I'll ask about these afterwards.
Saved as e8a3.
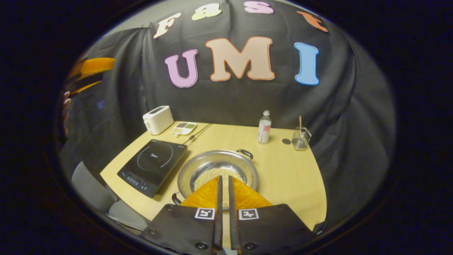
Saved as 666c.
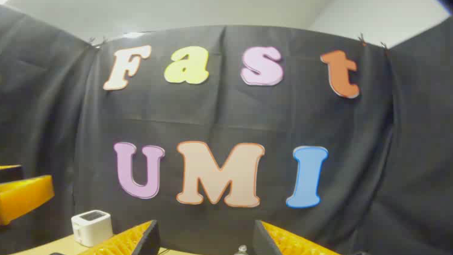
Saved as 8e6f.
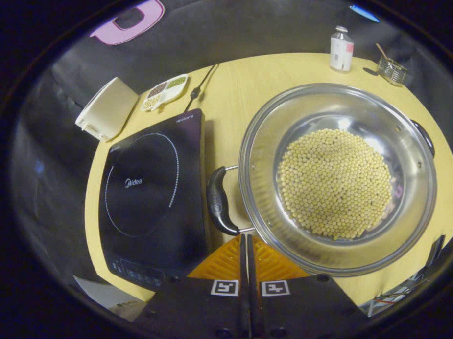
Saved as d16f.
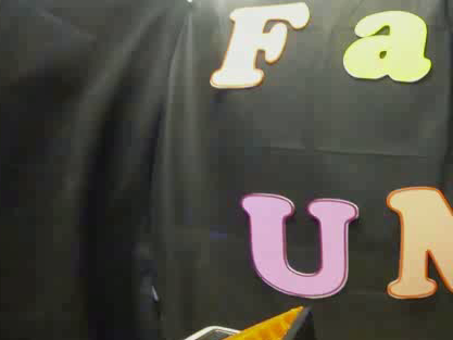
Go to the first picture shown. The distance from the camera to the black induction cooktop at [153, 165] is 40 cm.
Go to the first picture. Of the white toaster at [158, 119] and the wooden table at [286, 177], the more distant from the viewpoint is the white toaster.
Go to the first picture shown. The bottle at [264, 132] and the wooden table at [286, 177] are 28 cm apart.
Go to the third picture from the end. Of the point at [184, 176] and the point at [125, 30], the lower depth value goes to the point at [184, 176].
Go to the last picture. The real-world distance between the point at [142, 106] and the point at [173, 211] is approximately 34 cm.
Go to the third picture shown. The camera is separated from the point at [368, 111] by 16 cm.
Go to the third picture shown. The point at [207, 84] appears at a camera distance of 39 cm.
